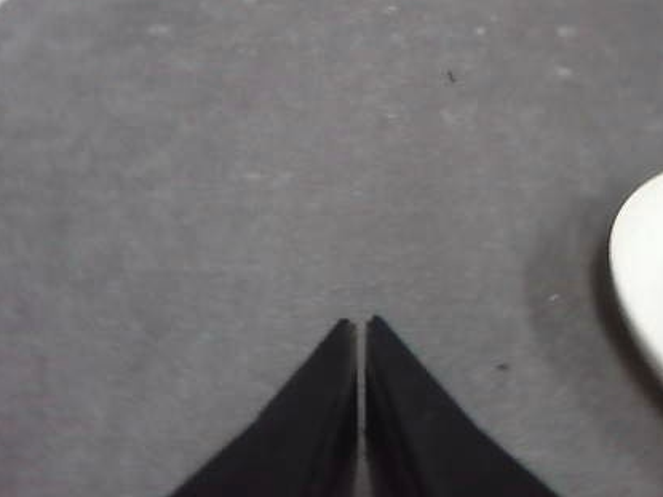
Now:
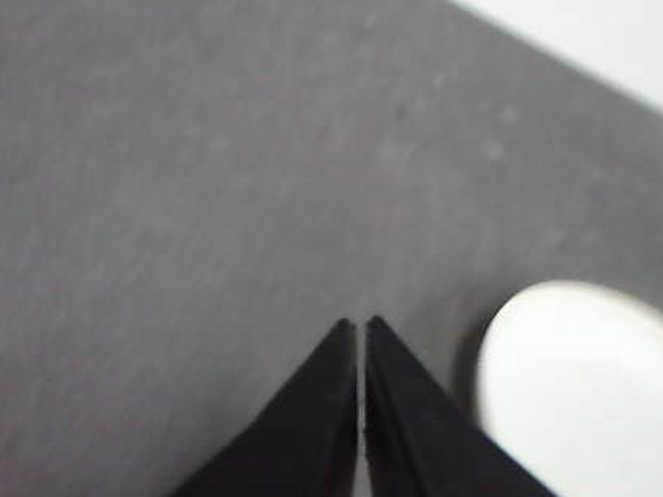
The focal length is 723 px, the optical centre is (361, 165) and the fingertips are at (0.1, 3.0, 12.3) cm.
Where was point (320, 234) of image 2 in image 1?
[408, 220]
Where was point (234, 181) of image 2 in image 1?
[306, 207]
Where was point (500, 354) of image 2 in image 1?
[628, 263]
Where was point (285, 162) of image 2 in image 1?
[350, 169]
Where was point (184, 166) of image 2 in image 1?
[255, 212]
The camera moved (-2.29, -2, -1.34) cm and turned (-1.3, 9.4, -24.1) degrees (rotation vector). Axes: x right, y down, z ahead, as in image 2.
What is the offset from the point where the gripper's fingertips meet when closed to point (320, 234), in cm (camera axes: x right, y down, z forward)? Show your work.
In image 1: (408, 220)
Lens distortion: small
Corrected for the turn = (408, 220) rotated by (1.3, -9.4, 24.1) degrees = (269, 194)
Shift in x = 269 - 320 = -51 px
Pixels from centre = 269 - 361 = -92 px
Depth = (focal length × move right - pixels from centre × move ahead) / shift = (723 × (-2.29) - (-92) × (-1.34)) / (-51) = (-1655.67 - 123.28) / (-51) = -1778.95 / (-51) = 34.9 cm
Right of the camera = (x - centre x) × depth / focal length = (320 - 361) × 34.9 / 723 = -2.0 cm
Down from the camera = (y - centre y) × depth / focal length = (234 - 165) × 34.9 / 723 = 3.3 cm
Offset = (right, down, depth) - fingertips = (-2.0, 3.3, 34.9) - (0.1, 3.0, 12.3) = (-2.1, 0.3, 22.6) cm
Between the fingers? no
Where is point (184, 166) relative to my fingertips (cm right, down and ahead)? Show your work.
In image 1: (255, 212)
Lens distortion: small
Corrected for the turn = (255, 212) rotated by (1.3, -9.4, 24.1) degrees = (126, 123)
Shift in x = 126 - 184 = -58 px
Pixels from centre = 126 - 361 = -235 px
Depth = (focal length × move right - pixels from centre × move ahead) / shift = (723 × (-2.29) - (-235) × (-1.34)) / (-58) = (-1655.67 - 314.9) / (-58) = -1970.57 / (-58) = 34.0 cm
Right of the camera = (x - centre x) × depth / focal length = (184 - 361) × 34.0 / 723 = -8.3 cm
Down from the camera = (y - centre y) × depth / focal length = (166 - 165) × 34.0 / 723 = 0.0 cm
Offset = (right, down, depth) - fingertips = (-8.3, 0.0, 34.0) - (0.1, 3.0, 12.3) = (-8.4, -3.0, 21.7) cm
Between the fingers? no
